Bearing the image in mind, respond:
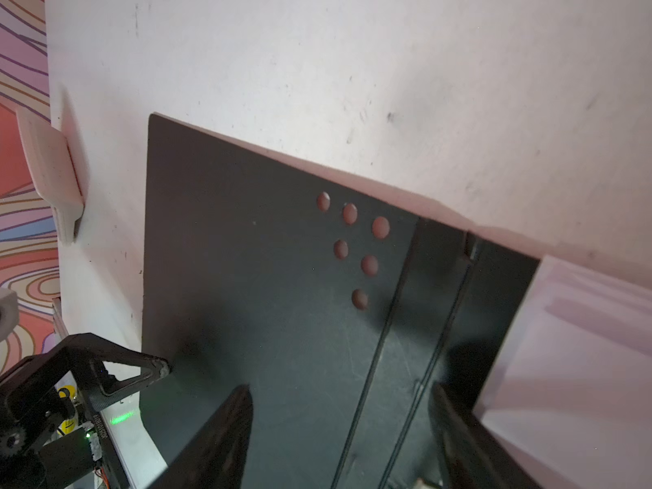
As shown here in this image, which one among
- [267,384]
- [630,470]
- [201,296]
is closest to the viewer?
[630,470]

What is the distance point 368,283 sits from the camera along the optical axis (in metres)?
0.115

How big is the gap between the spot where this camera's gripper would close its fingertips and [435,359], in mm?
40

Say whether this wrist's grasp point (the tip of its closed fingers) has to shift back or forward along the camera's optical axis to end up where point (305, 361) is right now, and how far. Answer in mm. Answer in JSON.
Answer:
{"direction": "forward", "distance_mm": 48}

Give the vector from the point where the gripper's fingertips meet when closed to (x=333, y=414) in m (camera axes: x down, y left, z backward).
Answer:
(0.028, -0.001, -0.040)

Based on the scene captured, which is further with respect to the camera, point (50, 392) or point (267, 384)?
point (50, 392)

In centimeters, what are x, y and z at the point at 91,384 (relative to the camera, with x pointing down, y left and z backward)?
(11.7, 20.7, -25.3)

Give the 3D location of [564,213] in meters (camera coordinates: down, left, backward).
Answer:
(-0.008, -0.067, -0.073)

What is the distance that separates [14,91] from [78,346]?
44.6 centimetres

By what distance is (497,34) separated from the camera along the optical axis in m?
0.078

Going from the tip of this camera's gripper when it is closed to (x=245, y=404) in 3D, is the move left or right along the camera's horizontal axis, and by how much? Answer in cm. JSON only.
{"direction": "left", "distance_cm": 2.8}

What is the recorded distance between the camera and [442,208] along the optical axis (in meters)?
0.094

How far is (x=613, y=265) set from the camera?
0.224 feet

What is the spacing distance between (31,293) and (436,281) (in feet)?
2.543

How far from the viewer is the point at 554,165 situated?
2.89 inches

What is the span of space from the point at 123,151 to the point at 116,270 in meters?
0.129

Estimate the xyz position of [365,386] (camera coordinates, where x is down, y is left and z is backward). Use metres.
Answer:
(0.059, -0.018, -0.120)

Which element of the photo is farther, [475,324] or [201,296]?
[201,296]

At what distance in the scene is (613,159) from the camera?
66mm

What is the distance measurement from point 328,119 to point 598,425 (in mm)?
132

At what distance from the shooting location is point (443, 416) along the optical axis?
0.080 m

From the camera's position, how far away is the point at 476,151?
0.279ft

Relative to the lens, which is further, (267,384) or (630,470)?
(267,384)

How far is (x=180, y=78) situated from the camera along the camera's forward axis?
19.0 cm

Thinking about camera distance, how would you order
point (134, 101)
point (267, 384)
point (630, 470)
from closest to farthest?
point (630, 470)
point (267, 384)
point (134, 101)

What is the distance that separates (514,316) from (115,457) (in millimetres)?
554

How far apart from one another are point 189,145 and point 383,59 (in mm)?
143
